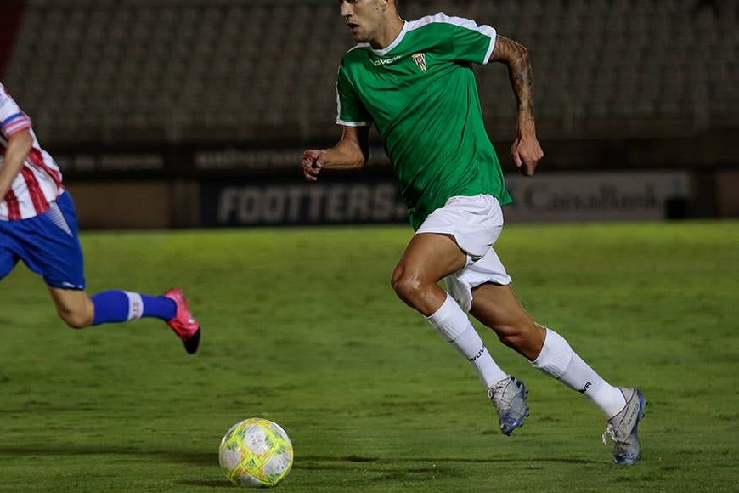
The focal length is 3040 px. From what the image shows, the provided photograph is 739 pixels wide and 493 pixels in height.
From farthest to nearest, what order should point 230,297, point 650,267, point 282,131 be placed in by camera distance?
point 282,131 → point 650,267 → point 230,297

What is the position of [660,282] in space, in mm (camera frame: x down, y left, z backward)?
(389, -3135, -32851)

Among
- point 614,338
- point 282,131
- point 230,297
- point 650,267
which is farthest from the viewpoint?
point 282,131

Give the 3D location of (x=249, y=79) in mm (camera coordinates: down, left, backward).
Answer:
(-3865, 2783, -70428)

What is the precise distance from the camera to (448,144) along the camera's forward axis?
1312 centimetres

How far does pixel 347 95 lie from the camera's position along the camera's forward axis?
44.3 feet

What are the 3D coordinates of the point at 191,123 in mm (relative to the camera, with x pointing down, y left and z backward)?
(-2638, 3824, -65333)

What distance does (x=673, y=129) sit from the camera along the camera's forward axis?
199ft

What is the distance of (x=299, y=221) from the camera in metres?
61.9

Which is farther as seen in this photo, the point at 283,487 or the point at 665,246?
the point at 665,246

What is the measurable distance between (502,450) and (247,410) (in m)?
3.27

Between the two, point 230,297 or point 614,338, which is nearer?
point 614,338

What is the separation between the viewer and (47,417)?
54.4ft

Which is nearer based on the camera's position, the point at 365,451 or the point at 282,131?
the point at 365,451

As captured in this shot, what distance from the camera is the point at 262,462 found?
39.6 ft

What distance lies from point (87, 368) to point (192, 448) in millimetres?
6861

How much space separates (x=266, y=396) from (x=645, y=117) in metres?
45.6

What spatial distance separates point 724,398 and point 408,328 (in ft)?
27.6

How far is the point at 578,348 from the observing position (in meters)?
22.0

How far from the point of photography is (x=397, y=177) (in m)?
14.0

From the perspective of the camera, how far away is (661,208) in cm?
6086

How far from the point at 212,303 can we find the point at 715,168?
31.6m

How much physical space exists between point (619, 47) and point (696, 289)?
3829cm
